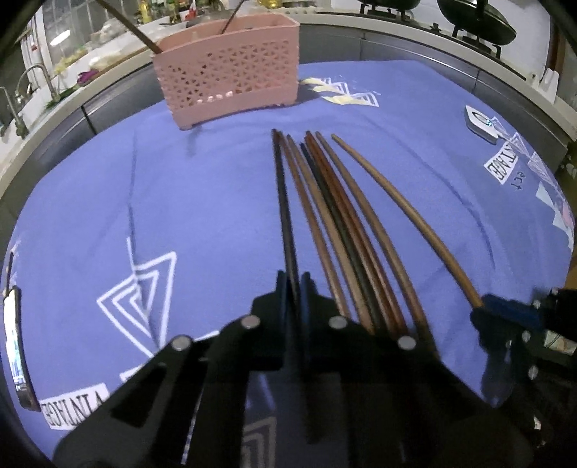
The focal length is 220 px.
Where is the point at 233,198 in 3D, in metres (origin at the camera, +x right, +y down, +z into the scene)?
(-0.044, -0.024, 0.164)

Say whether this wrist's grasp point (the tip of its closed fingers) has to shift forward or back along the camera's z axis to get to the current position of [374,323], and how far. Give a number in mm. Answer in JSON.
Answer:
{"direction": "back", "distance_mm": 19}

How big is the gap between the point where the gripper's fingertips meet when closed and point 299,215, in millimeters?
51

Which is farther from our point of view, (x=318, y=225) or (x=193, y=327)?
(x=318, y=225)

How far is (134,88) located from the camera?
0.410 meters

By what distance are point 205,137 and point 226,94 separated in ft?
0.183

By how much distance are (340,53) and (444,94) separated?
0.446m

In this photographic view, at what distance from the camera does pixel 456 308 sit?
0.368ft

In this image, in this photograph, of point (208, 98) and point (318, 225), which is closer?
point (318, 225)

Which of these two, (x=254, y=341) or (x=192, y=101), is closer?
(x=254, y=341)

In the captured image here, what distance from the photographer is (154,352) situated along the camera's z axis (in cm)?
10.3

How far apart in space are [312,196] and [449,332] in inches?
5.40

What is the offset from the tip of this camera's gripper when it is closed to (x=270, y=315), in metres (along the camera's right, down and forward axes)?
(-0.008, 0.000, -0.044)

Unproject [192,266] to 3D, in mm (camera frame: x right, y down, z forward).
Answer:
(-65, 24, 135)

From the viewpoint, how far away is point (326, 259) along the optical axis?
135mm

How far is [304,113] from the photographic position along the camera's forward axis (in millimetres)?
232

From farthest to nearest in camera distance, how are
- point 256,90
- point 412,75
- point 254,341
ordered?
point 412,75 > point 256,90 > point 254,341

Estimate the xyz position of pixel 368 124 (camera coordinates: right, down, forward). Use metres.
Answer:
(0.085, -0.117, 0.218)

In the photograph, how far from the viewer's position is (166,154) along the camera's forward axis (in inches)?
7.99

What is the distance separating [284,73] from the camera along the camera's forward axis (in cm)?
20.5

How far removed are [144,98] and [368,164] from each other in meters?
0.652

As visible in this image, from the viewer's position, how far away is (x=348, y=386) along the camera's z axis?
0.167 ft

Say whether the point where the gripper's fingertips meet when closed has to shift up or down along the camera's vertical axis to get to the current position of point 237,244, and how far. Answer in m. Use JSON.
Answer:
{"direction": "up", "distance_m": 0.025}

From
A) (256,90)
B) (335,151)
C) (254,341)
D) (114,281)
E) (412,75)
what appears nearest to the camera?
(254,341)

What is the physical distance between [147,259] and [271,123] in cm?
18.0

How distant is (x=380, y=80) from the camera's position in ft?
1.042

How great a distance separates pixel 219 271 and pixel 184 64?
207mm
